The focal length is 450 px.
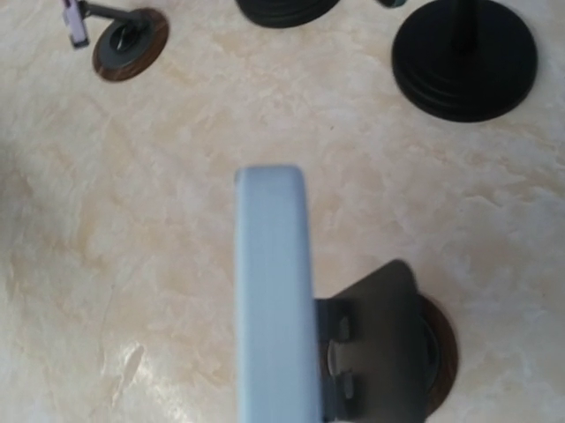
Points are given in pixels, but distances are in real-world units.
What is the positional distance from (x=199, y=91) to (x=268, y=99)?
7.1 centimetres

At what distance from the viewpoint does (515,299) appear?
10.52 inches

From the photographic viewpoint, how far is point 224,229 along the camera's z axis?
0.35 meters

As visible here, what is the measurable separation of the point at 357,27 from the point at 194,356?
29.9cm

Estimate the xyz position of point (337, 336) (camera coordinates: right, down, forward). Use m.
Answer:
(0.031, 0.065, 0.229)

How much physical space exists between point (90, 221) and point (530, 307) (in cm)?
36.0

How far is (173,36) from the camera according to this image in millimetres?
432

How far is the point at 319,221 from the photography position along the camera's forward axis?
32.5 centimetres

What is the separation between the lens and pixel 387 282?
0.18m

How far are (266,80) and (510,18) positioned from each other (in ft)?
0.68

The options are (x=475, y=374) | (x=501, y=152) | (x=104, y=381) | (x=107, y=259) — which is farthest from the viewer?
(x=107, y=259)

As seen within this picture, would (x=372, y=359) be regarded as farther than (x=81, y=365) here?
No

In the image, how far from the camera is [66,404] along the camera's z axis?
0.34 meters

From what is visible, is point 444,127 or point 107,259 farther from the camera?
point 107,259

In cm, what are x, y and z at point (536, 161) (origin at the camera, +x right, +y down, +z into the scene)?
(18.0, -3.5, 28.8)

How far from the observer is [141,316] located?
346 millimetres

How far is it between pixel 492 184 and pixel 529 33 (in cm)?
12.5

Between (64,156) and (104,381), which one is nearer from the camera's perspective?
(104,381)

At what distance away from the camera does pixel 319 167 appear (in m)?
0.34

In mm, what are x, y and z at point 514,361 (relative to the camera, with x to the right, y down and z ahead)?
(148, 94, 256)

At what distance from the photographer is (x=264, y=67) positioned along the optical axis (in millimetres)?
384

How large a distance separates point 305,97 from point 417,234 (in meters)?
0.14

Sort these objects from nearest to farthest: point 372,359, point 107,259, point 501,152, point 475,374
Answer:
point 372,359, point 475,374, point 501,152, point 107,259
